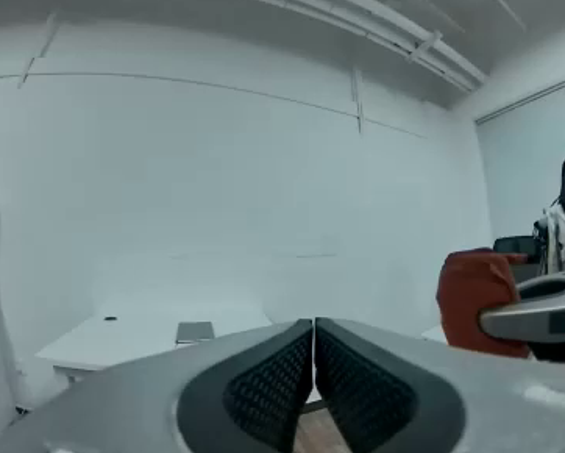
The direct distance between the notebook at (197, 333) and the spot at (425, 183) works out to 209 centimetres.
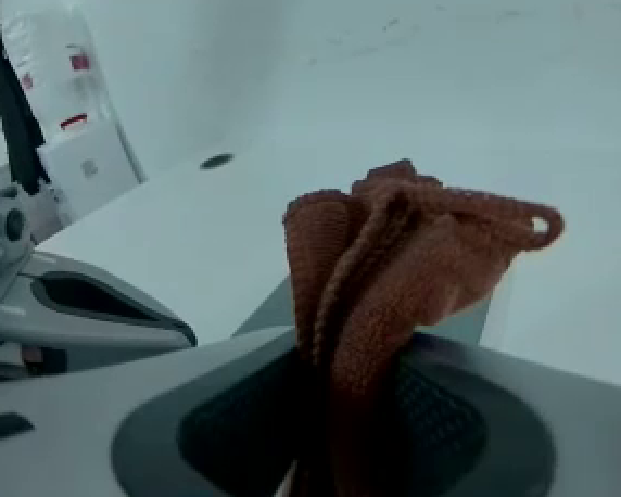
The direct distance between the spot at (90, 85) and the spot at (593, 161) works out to 149 centimetres.
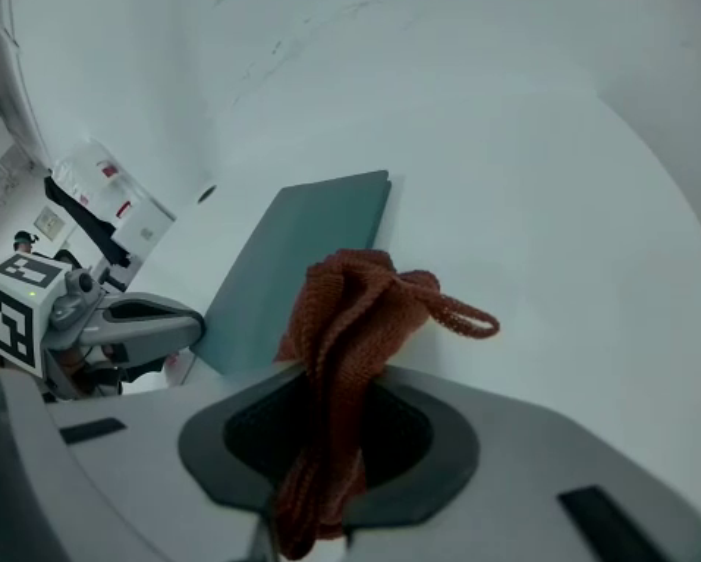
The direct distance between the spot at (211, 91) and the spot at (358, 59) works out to 34 centimetres.
